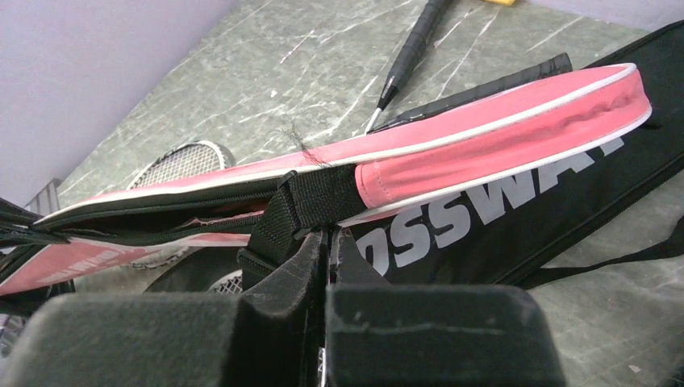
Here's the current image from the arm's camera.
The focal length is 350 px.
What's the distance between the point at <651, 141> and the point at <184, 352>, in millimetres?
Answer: Around 361mm.
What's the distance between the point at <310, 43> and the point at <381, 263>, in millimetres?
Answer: Around 389mm.
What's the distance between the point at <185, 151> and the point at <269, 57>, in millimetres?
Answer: Around 209mm.
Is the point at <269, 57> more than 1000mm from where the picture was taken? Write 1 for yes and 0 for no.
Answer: 0
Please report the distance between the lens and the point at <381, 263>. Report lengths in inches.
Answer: Depth: 13.1in.
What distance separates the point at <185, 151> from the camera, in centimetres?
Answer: Somewhere near 55.7cm.
